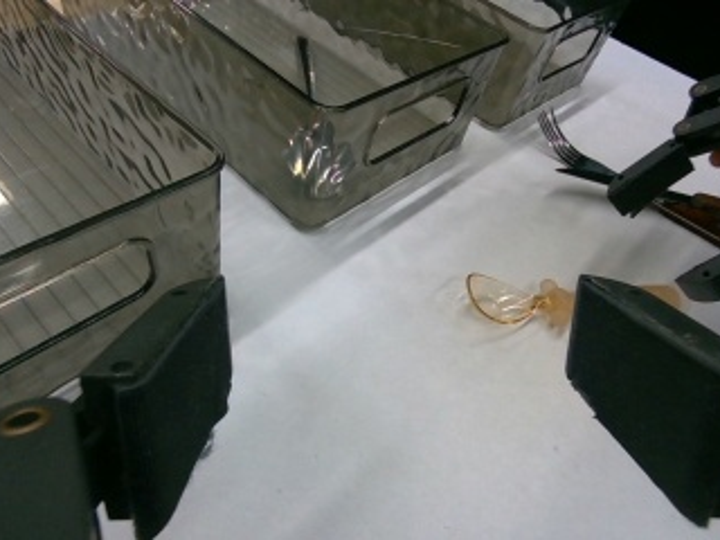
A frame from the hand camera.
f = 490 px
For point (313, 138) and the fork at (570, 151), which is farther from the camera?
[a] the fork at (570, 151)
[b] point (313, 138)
a
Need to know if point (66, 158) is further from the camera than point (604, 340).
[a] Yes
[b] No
a
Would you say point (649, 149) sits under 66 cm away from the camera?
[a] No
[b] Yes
b
